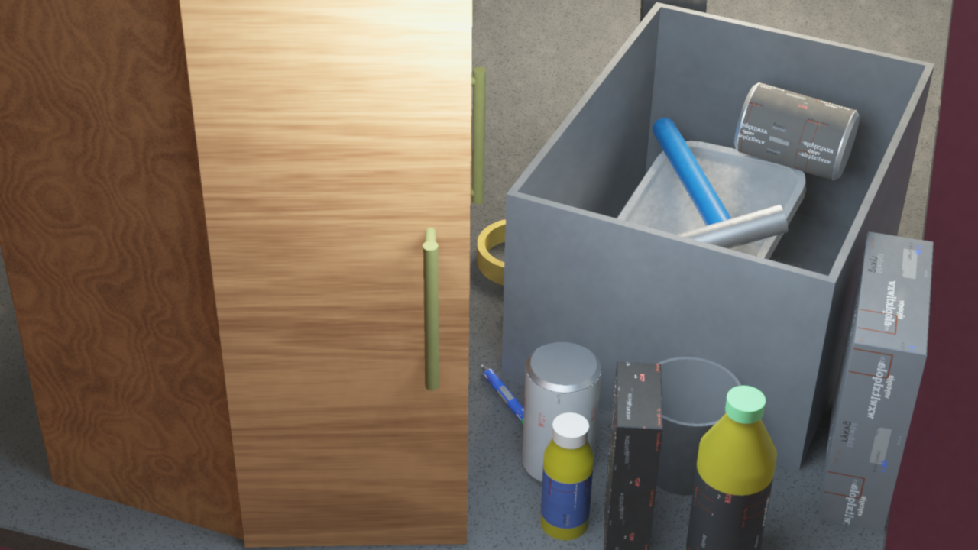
**Question:** Camera-to-box seen at column 877, row 380 range?
[a] 475 centimetres
[b] 128 centimetres
[c] 247 centimetres
**Answer:** b

**Question:** the depth at the bottle seen at column 567, row 479?
[a] 217 centimetres
[b] 132 centimetres
[c] 584 centimetres
[d] 356 centimetres
**Answer:** b

**Question:** Of the surface at column 361, row 385 and the pen seen at column 503, row 393, which one is farther from the camera?
[a] the surface at column 361, row 385
[b] the pen seen at column 503, row 393
**Answer:** b

**Question:** Any idea how far the pen seen at column 503, row 393 is from the box seen at column 877, row 380?
[a] 38 centimetres
[b] 77 centimetres
[c] 318 centimetres
[d] 156 centimetres
**Answer:** a

**Question:** Ranking the surface at column 215, row 503 and the surface at column 478, row 239 by distance from the camera, which comes out farther?
[a] the surface at column 215, row 503
[b] the surface at column 478, row 239
**Answer:** b

